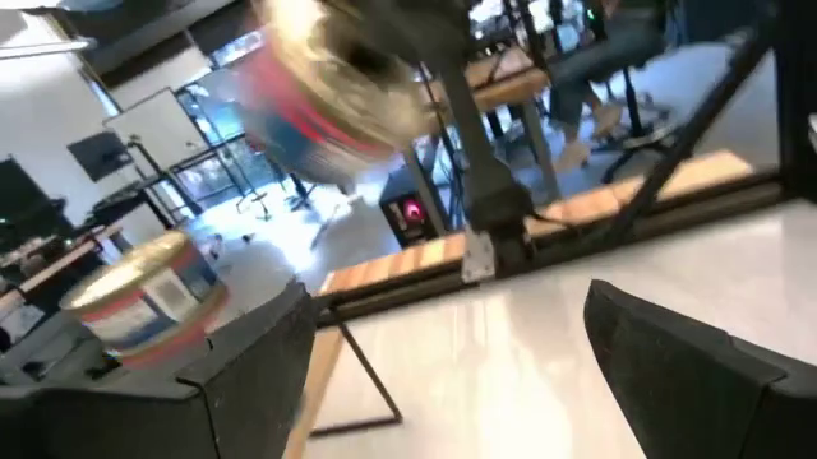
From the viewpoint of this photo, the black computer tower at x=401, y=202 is 219 cm away.
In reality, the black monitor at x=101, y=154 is 34 cm wide.
